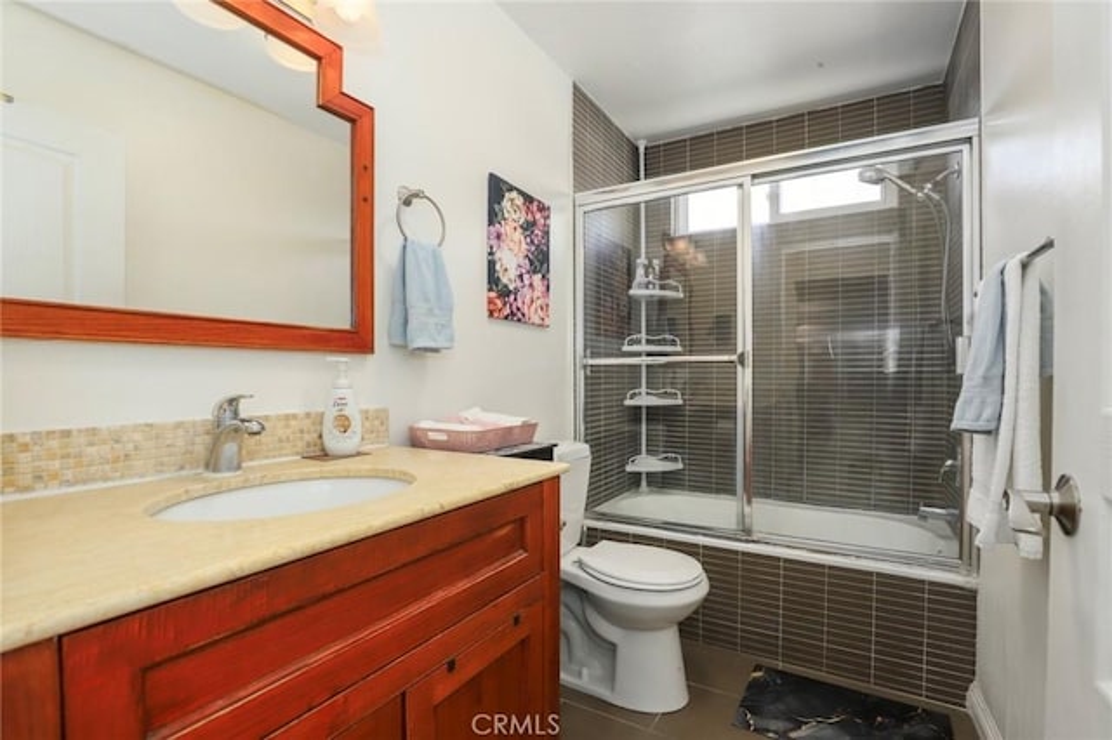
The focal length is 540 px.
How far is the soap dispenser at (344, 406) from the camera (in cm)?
131.1
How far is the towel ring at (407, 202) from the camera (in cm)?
162.2
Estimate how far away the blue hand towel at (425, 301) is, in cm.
156.5
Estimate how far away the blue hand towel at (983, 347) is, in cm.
118.8
